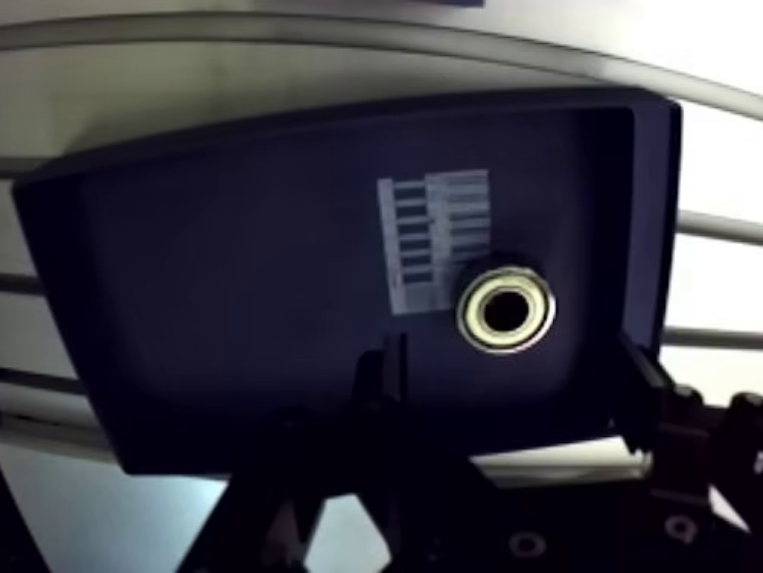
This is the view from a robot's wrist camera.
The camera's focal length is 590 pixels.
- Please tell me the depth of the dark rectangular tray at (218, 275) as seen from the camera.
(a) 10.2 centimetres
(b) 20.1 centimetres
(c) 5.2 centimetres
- b
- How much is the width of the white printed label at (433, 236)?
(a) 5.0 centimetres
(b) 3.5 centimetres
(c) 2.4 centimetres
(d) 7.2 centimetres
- b
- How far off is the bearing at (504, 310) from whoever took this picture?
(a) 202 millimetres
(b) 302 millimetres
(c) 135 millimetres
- a
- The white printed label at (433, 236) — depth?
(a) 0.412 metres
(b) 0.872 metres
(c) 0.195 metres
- c
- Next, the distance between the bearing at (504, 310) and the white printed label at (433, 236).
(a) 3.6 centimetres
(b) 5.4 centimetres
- a
